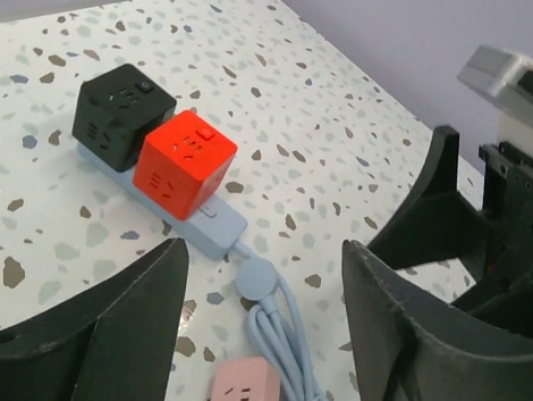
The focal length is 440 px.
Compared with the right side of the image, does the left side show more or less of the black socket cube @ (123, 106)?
more

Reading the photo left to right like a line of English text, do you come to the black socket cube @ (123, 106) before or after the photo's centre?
before

